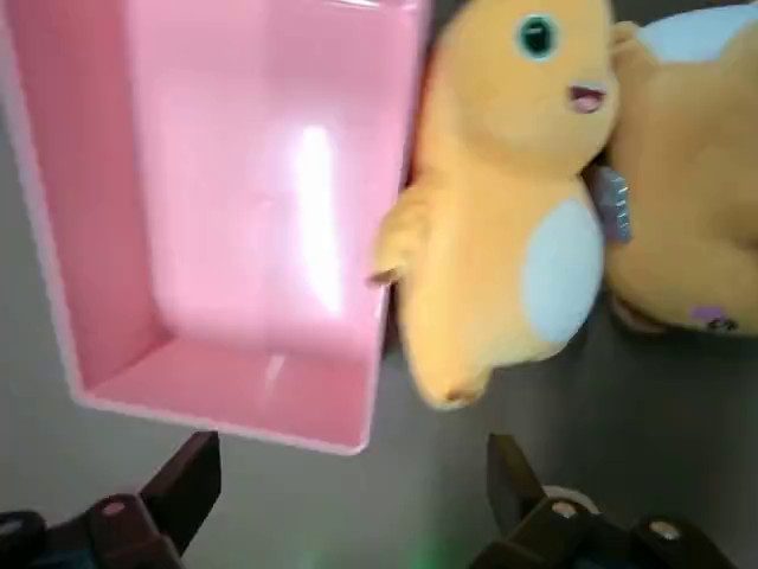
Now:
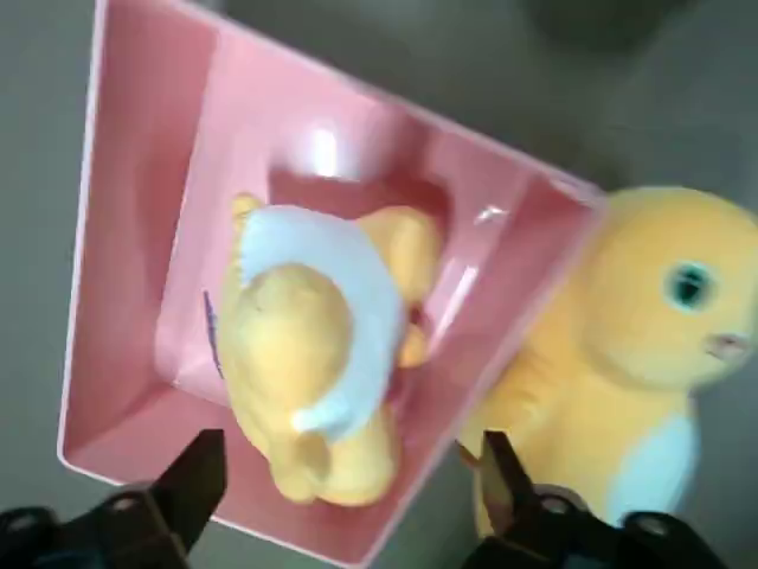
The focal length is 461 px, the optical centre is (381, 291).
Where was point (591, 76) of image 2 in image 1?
out of view
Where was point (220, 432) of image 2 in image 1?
on the gripper
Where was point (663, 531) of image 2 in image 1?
on the gripper
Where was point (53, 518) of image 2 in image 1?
on the gripper
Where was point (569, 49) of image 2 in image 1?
out of view
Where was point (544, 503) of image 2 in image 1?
on the gripper
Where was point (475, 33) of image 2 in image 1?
out of view
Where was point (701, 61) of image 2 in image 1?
out of view
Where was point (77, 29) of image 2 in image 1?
out of view
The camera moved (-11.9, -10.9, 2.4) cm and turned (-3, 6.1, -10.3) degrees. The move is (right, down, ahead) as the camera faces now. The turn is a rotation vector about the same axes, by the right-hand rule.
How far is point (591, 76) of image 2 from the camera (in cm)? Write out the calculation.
Same point in image 1: out of view, so can't triangulate
Depth ≈ 27.3 cm
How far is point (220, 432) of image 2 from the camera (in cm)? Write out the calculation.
Same point in image 1: it moves with the camera, so can't triangulate
Depth ≈ 13.8 cm
